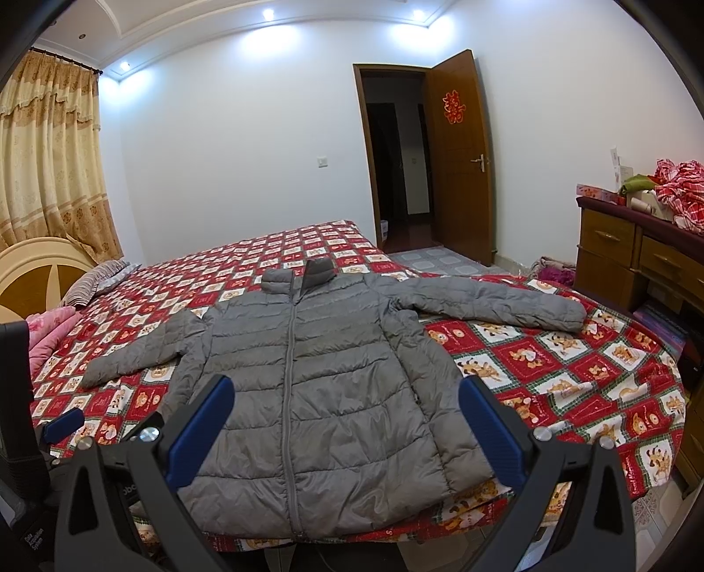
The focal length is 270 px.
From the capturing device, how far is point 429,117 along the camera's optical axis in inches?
88.35

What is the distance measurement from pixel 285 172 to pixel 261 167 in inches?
9.24

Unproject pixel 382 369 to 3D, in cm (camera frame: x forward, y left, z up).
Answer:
(35.7, -5.1, -9.3)

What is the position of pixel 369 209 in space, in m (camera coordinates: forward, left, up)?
(2.533, -0.242, 0.893)

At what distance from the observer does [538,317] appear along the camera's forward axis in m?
0.400

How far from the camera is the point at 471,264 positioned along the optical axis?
7.672 ft

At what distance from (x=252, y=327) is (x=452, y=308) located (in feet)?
1.317

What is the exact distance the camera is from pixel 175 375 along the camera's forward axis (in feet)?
1.288

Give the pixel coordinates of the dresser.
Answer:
(638,260)

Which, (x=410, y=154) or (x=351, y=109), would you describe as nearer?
(x=351, y=109)

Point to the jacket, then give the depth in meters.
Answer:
(317, 374), 0.380 meters

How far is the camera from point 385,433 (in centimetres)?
28.8

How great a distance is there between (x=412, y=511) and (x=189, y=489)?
260mm

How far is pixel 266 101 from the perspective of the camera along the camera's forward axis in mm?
1892

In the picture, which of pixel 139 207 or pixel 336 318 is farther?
pixel 139 207

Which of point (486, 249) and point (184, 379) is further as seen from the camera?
point (486, 249)

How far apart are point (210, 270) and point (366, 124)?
2.057 meters

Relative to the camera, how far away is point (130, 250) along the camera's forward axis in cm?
191.7

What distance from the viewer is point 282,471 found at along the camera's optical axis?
259 millimetres
